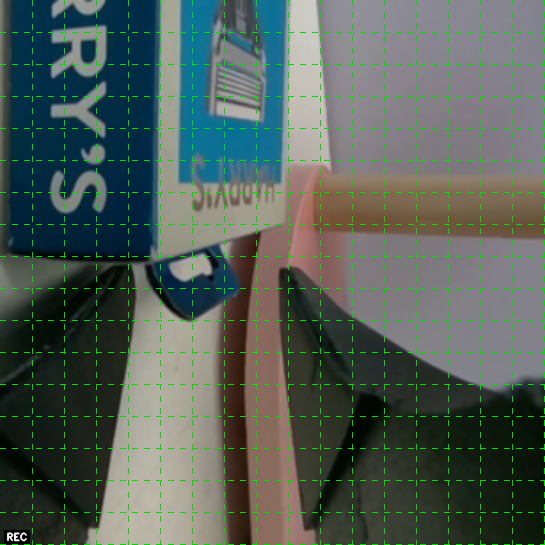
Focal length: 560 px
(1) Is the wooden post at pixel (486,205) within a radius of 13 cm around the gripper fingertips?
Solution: nope
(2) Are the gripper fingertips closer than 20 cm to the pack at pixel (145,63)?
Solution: yep
